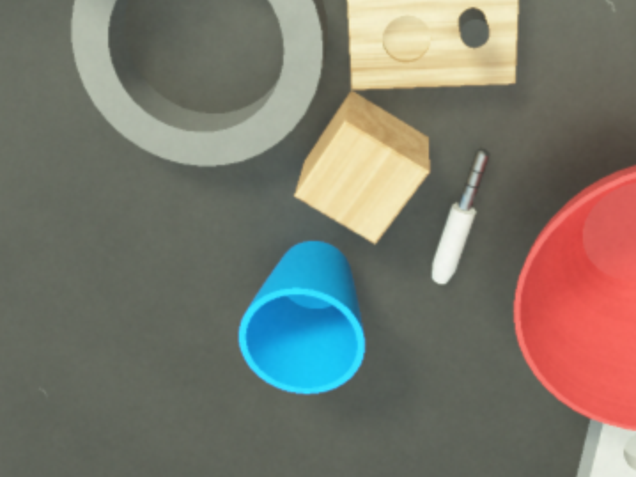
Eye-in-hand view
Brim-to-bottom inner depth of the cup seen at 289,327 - 5 centimetres
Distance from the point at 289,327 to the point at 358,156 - 10 centimetres
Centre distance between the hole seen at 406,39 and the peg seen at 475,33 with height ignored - 3 centimetres
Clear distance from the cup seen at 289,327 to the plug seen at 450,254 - 4 centimetres
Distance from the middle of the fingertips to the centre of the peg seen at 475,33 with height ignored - 4 centimetres
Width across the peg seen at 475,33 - 1 centimetre
